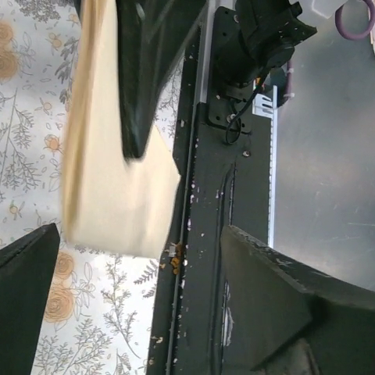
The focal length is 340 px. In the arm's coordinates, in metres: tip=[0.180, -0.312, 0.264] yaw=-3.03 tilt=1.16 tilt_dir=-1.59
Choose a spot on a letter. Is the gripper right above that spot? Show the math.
Letter: at (110, 183)
Spot straight below the gripper: (137, 233)
Error right in the picture ≈ -0.021 m
Error up in the picture ≈ 0.009 m
Picture right, in the arm's axes = (cos(yaw), sin(yaw)) = (cos(-3.03), sin(-3.03)) = (-0.994, -0.111)
Picture up, in the arm's axes = (-sin(yaw), cos(yaw)) = (0.111, -0.994)
Move = error right × picture right + error up × picture up = -0.021 × (-0.994, -0.111) + 0.009 × (0.111, -0.994) = (0.022, -0.007) m
Goal = tip + move = (0.180, -0.312) + (0.022, -0.007) = (0.202, -0.319) m
Length of the move = √(0.022² + (-0.007)²) = 0.023 m
Lined up (within 0.02 m)? 0.023 ≥ 0.02, so no
